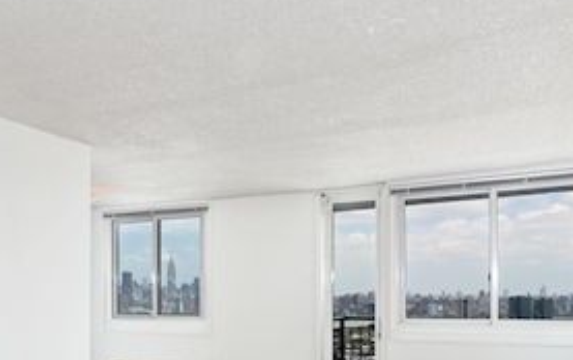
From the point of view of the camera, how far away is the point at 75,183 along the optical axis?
4126 millimetres

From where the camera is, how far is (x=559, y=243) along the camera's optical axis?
561cm

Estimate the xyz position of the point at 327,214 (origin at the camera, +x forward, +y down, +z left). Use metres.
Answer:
(6.50, 0.36, -0.40)

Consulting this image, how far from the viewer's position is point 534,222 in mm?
5707

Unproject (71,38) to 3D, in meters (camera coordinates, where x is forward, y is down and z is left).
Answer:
(2.47, -0.56, 0.85)

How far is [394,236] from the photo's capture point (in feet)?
19.9

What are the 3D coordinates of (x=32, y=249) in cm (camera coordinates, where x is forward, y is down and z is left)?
(369, 42, 154)

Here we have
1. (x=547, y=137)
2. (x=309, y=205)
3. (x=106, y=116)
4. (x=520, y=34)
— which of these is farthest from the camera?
(x=309, y=205)

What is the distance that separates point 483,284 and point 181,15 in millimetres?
4345

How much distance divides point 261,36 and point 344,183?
12.2 ft

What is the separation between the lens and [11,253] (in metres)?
3.54

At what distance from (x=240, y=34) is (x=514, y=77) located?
1385 millimetres

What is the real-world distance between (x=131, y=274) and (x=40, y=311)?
3720mm

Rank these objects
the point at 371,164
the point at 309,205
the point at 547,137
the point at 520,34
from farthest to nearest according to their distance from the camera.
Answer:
the point at 309,205 > the point at 371,164 > the point at 547,137 > the point at 520,34

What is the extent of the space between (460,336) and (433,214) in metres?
1.13

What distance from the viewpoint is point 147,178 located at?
227 inches

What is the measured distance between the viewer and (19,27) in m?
2.35

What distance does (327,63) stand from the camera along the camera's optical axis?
9.31 feet

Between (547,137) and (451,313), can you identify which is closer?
(547,137)

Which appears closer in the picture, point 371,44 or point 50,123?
point 371,44

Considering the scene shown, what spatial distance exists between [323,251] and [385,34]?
4082 millimetres

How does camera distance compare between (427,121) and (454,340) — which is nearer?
(427,121)

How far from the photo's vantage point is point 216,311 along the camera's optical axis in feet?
22.1
